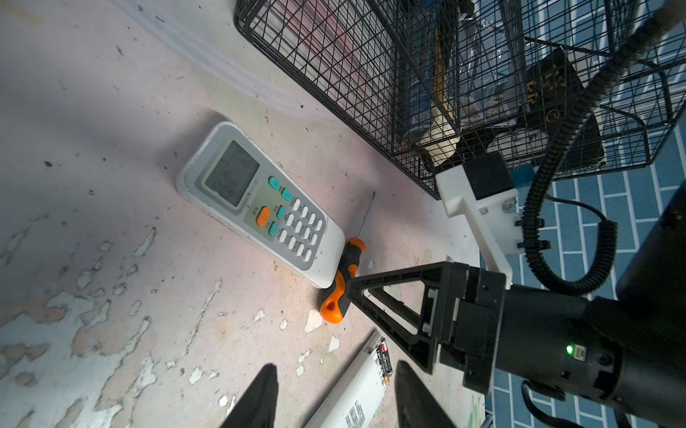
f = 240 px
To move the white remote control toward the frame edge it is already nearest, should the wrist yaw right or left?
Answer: Right
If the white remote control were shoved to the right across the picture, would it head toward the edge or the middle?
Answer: The middle
